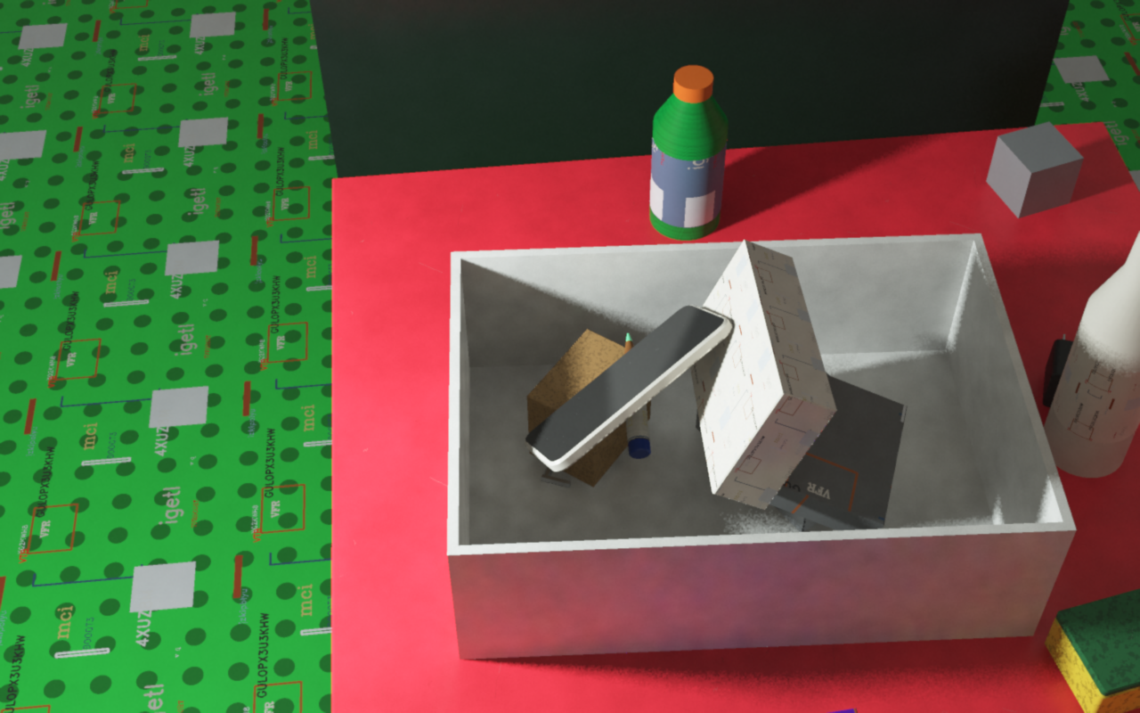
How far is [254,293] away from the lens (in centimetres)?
215.0

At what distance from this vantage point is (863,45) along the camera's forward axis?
1458mm

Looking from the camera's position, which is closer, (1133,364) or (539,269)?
(1133,364)

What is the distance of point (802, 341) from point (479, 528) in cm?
27.4

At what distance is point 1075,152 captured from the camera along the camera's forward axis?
49.63 inches

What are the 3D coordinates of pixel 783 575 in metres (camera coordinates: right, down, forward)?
(0.132, 0.135, 0.946)

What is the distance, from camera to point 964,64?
1.488 meters

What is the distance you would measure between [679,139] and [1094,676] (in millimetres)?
501

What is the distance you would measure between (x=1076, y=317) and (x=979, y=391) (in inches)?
6.49

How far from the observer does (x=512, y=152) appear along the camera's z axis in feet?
4.959

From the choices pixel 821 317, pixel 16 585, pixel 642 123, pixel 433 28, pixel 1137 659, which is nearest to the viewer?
pixel 1137 659

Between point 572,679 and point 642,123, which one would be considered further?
point 642,123

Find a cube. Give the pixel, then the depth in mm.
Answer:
(1034,169), 1247 mm

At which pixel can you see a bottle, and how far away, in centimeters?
[688,159], 120.1 centimeters

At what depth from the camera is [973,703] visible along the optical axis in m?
0.979

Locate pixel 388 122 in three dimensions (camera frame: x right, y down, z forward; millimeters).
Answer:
(-174, -225, 1468)

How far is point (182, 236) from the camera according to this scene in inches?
87.74

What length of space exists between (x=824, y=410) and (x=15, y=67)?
1983 millimetres

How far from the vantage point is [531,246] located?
1.264m
